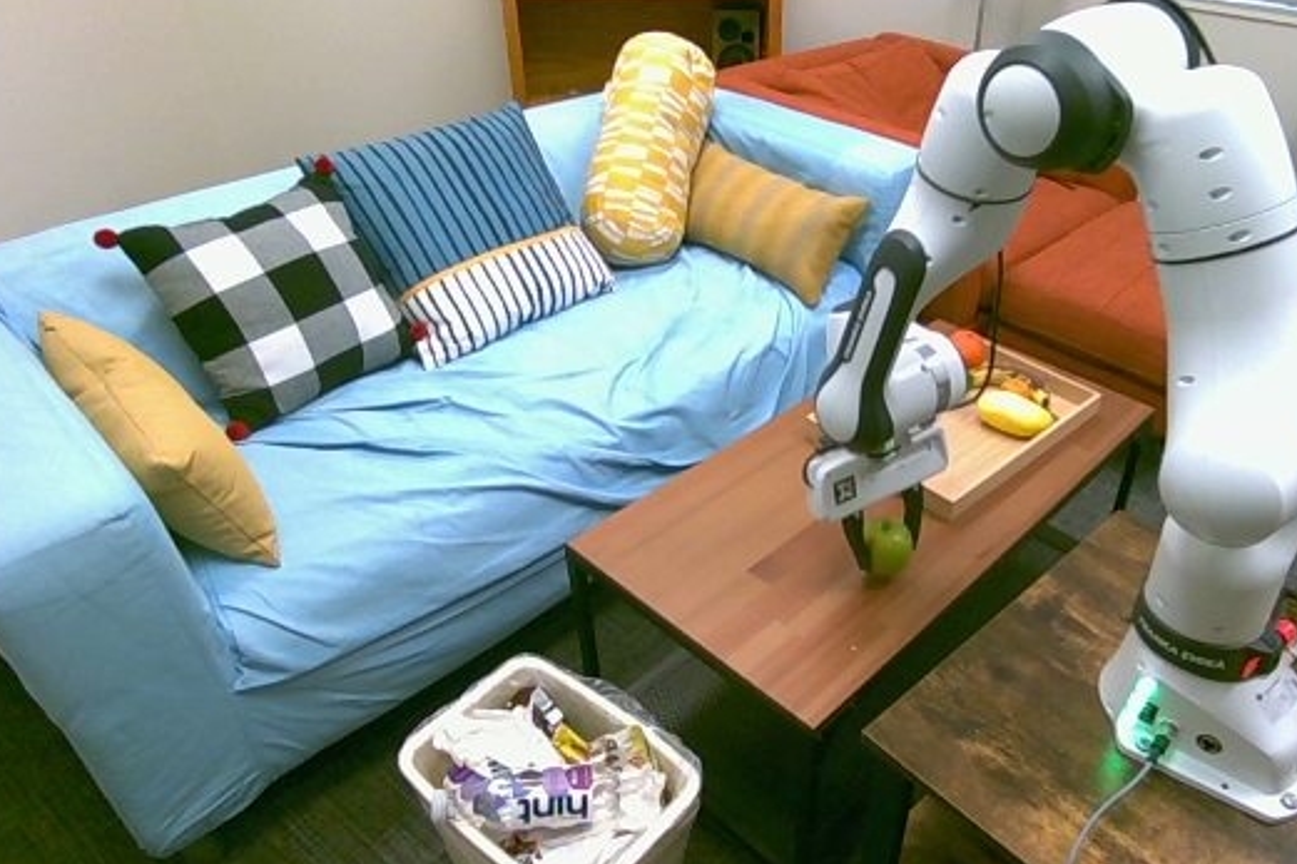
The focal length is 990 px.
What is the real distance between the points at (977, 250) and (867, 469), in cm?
35.6
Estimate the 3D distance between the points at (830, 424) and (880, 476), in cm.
18.5
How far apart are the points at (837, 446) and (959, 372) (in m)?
0.183
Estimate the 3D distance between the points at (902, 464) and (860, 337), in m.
0.278
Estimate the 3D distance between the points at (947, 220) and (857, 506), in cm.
41.4
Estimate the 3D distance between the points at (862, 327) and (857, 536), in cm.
33.8
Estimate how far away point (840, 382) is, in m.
1.032
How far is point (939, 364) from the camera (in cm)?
106.6
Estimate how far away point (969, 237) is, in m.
0.920
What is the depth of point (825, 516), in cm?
118.9
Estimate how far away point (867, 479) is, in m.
1.206
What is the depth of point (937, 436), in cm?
123.9
